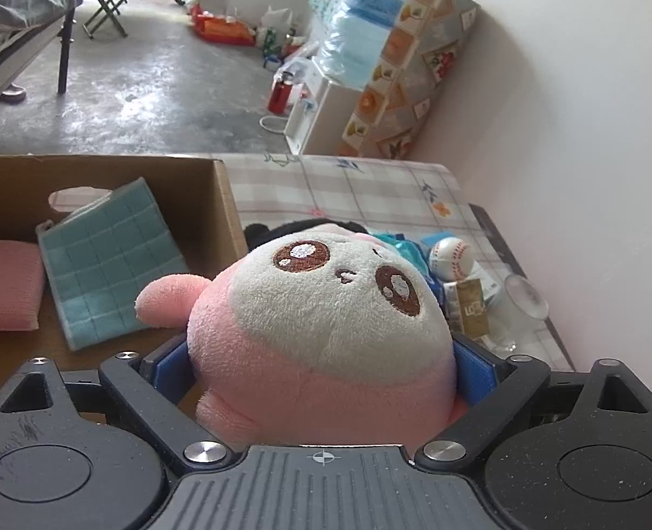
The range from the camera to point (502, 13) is 813 millimeters.
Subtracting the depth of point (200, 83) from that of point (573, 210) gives -943 millimeters.
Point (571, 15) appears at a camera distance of 629 millimeters.
